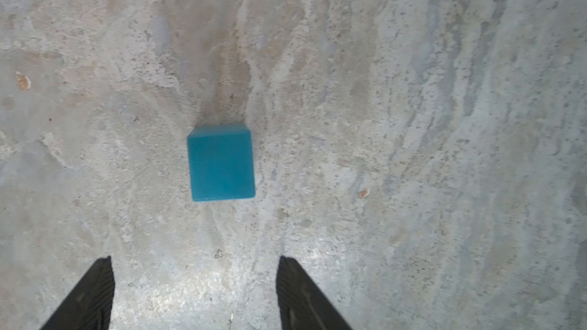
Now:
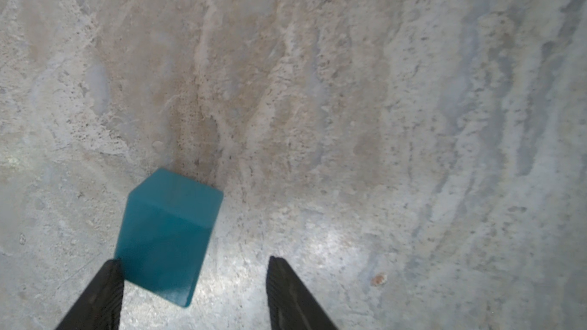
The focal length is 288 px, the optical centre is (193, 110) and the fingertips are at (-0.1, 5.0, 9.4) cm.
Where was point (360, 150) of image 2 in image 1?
[354, 93]
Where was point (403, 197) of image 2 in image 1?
[384, 129]
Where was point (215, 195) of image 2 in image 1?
[244, 123]
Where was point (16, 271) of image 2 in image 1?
[73, 181]
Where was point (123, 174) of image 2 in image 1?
[172, 103]
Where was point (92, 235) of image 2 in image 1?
[142, 152]
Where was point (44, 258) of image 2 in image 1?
[99, 170]
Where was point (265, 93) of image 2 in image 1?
[287, 46]
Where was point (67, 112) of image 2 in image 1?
[133, 52]
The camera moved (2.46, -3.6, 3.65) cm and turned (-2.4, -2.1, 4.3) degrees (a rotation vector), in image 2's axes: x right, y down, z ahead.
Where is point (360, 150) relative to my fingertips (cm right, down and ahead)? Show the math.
In image 1: (354, 93)
Lens distortion: small
Corrected for the turn = (354, 93) rotated by (2.4, 2.1, -4.3) degrees = (367, 68)
Disparity in y = 68 - 150 = -82 px
Pixels from centre = 68 - 110 = -42 px
Depth = (focal length * move down - pixels from centre * move ahead) / disparity = (288 * (-3.6) - (-42) * 3.65) / (-82) = (-1036.8 - (-153.3)) / (-82) = -883.5 / (-82) = 10.8 cm
Right of the camera = (x - centre x) * depth / focal length = (360 - 193) * 10.8 / 288 = 6.3 cm
Down from the camera = (y - centre y) * depth / focal length = (150 - 110) * 10.8 / 288 = 1.5 cm
From the fingertips = (right, down, depth) - fingertips = (6.3, 1.5, 10.8) - (-0.1, 5.0, 9.4) = (6.4, -3.5, 1.4) cm
Between the fingers? no
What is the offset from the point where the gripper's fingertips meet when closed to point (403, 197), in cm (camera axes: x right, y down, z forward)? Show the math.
In image 1: (384, 129)
Lens distortion: small
Corrected for the turn = (384, 129) rotated by (2.4, 2.1, -4.3) degrees = (400, 102)
Disparity in y = 102 - 197 = -95 px
Pixels from centre = 102 - 110 = -8 px
Depth = (focal length * move down - pixels from centre * move ahead) / disparity = (288 * (-3.6) - (-8) * 3.65) / (-95) = (-1036.8 - (-29.2)) / (-95) = -1007.6 / (-95) = 10.6 cm
Right of the camera: about 7.8 cm
Down from the camera: about 3.0 cm
From the fingertips = (right, down, depth) - fingertips = (7.8, 3.0, 10.6) - (-0.1, 5.0, 9.4) = (7.9, -2.0, 1.2) cm
Between the fingers? no
